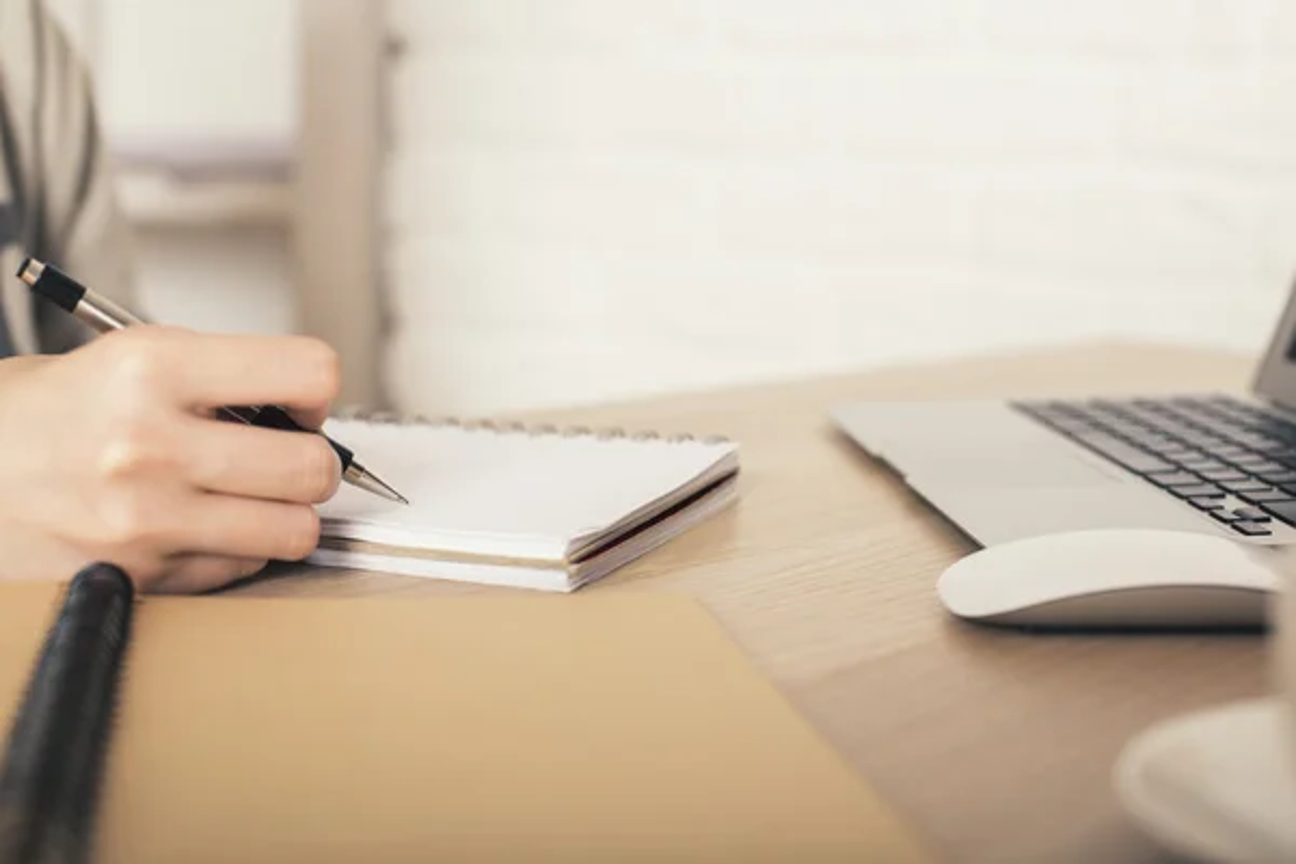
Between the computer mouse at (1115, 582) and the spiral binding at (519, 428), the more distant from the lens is the spiral binding.
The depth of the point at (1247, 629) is 68.3 cm.
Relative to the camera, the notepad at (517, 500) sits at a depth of 76.1 cm.
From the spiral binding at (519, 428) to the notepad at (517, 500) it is 11.4 cm.
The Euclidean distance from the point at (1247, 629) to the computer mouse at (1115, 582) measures 4.5 cm.
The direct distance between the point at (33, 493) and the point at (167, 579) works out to 4.8 cm.
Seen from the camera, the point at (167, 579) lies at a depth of 70.4 cm.
